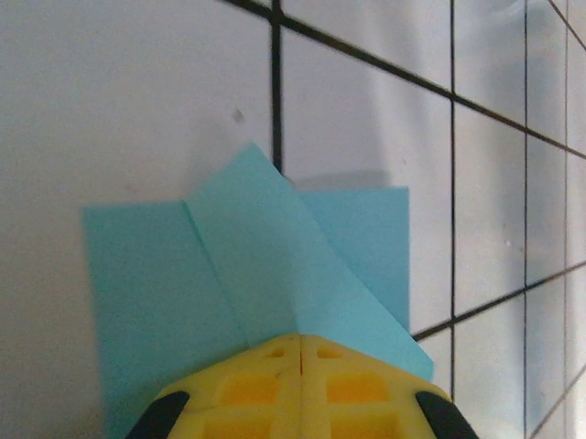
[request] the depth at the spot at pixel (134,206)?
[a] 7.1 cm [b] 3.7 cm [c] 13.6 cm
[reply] [a] 7.1 cm
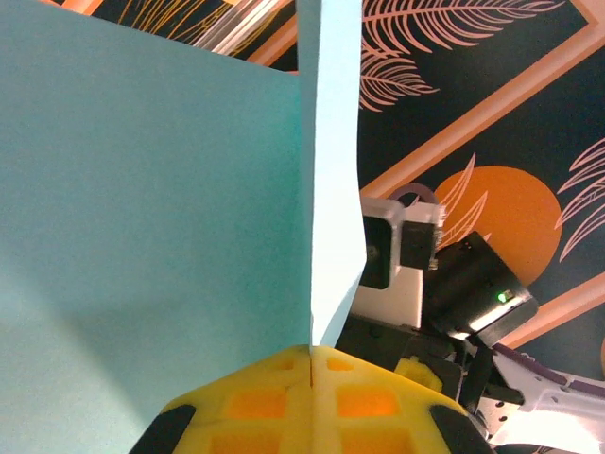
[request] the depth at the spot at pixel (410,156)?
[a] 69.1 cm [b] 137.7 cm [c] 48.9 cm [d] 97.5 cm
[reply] [a] 69.1 cm
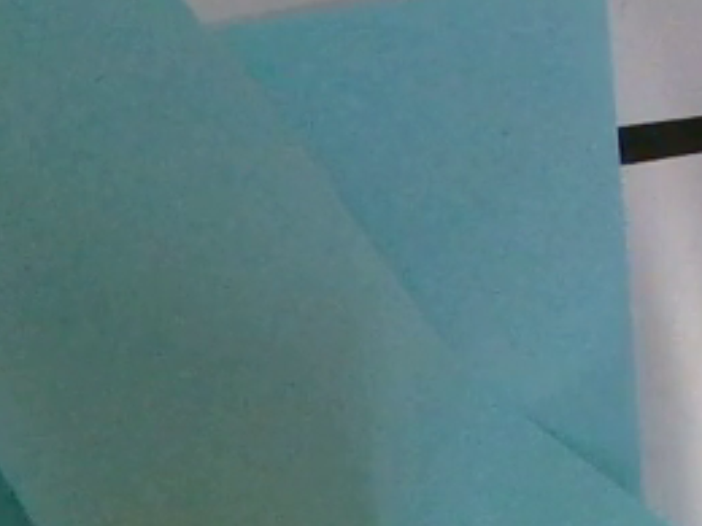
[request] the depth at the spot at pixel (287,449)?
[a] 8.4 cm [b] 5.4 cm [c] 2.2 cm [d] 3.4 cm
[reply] [a] 8.4 cm
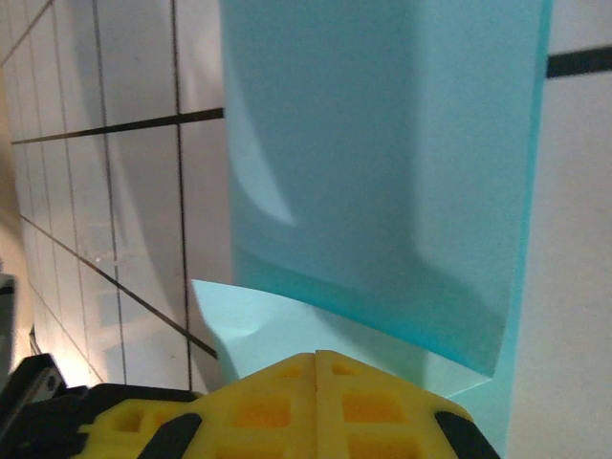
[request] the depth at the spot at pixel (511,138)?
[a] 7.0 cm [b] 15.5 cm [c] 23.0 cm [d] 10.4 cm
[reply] [a] 7.0 cm
